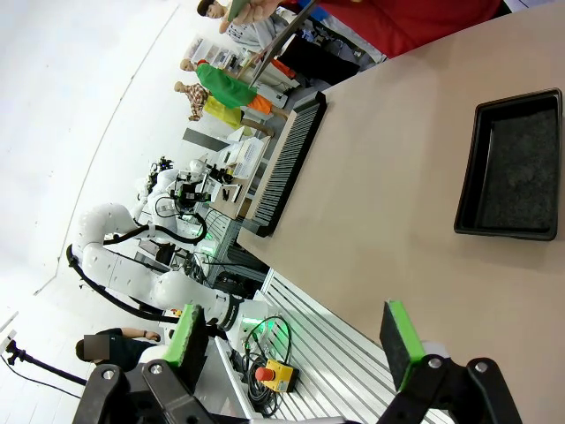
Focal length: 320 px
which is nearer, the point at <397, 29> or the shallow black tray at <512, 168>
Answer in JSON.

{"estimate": "shallow black tray at <512, 168>"}

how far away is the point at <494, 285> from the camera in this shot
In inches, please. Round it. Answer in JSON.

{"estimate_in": 12}

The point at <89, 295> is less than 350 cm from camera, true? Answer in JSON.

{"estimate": false}

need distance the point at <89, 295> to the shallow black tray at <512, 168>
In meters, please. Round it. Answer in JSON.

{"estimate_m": 5.72}

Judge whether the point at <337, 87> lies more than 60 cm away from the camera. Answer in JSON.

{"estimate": true}

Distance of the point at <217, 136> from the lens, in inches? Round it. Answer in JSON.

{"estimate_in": 194}

